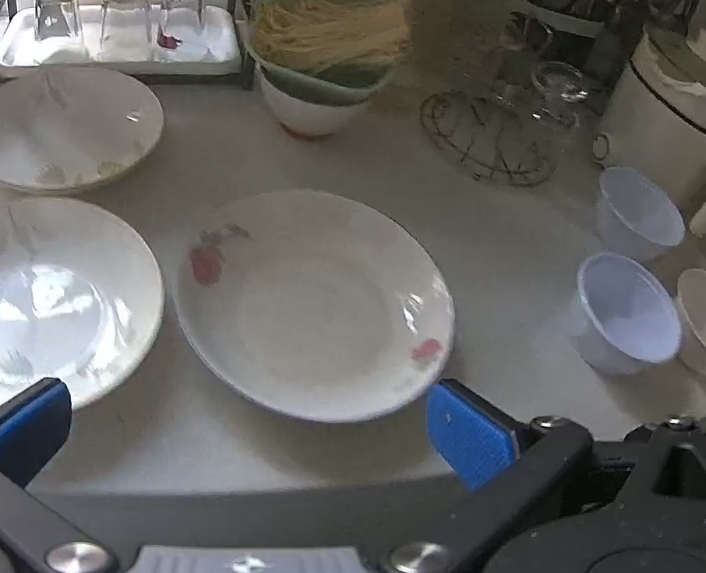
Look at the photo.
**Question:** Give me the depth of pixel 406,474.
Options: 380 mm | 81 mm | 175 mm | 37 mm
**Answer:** 380 mm

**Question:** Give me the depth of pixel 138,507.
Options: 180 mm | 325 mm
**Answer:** 325 mm

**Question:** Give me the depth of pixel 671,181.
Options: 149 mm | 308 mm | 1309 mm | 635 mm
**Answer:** 635 mm

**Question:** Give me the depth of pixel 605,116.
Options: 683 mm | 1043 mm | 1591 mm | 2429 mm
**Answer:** 683 mm

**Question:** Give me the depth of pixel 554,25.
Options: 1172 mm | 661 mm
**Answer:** 661 mm

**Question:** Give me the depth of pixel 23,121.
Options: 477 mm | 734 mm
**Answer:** 477 mm

